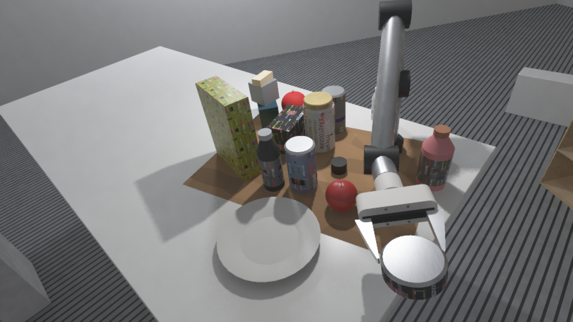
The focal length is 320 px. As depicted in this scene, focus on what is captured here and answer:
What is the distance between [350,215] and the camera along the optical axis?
0.670 metres

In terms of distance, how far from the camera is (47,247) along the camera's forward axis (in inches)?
61.72

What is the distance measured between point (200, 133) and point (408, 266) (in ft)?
2.458

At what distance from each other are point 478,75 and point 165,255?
2605mm

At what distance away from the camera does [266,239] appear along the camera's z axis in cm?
64.2

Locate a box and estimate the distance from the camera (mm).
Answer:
[230, 125], 691 mm

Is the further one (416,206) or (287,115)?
(287,115)

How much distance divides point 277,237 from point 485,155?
1.763 feet

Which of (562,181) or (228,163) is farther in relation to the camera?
(562,181)

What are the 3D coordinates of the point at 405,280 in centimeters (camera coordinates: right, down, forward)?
(15.1, 15.2, 40.4)

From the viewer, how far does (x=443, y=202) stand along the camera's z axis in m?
0.669

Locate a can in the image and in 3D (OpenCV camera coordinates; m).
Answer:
(414,267), at (0.167, 0.139, 0.416)

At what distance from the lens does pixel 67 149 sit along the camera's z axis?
3.313 feet

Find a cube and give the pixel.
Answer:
(264, 92)

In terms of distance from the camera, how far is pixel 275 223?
67.2 centimetres

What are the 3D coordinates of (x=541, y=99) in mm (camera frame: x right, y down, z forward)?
(1466, -355, 1840)

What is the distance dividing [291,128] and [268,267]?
1.176 ft

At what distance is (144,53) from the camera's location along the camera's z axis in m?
1.683

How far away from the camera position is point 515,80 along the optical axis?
90.77 inches

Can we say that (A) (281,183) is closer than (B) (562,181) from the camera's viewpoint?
Yes
